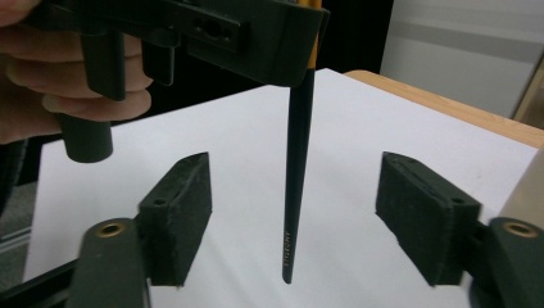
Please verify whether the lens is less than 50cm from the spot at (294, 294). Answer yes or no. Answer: Yes
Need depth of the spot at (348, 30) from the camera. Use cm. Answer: 136.3cm
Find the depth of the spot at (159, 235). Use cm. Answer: 7.0cm
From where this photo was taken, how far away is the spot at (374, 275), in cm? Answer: 20.3cm
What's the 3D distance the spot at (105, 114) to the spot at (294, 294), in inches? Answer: 6.5in
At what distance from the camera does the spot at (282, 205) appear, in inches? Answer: 10.5in
